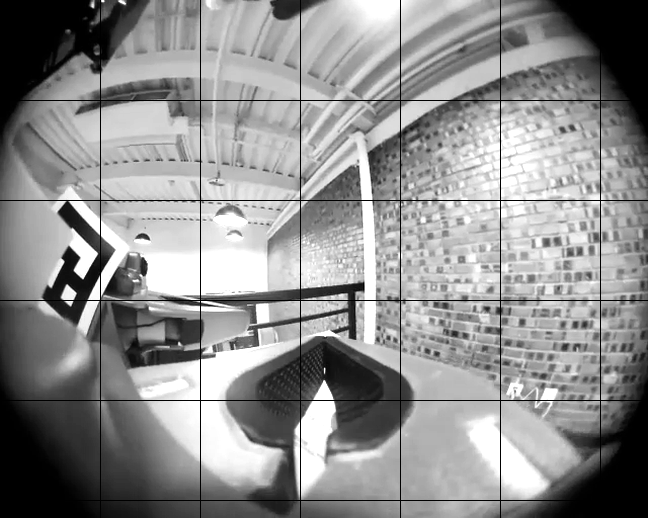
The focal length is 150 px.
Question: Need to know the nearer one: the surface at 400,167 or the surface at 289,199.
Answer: surface at 400,167

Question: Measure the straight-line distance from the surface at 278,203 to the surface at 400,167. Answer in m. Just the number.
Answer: 3.66

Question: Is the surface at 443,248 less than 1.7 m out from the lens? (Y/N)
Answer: Y

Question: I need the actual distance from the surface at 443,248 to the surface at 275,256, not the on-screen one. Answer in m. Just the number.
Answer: 4.50

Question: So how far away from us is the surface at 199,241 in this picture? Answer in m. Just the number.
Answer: 4.46

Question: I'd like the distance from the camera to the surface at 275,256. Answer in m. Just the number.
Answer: 4.72

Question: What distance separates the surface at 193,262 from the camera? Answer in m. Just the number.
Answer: 4.33

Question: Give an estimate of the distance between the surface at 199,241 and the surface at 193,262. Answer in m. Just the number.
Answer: 0.76

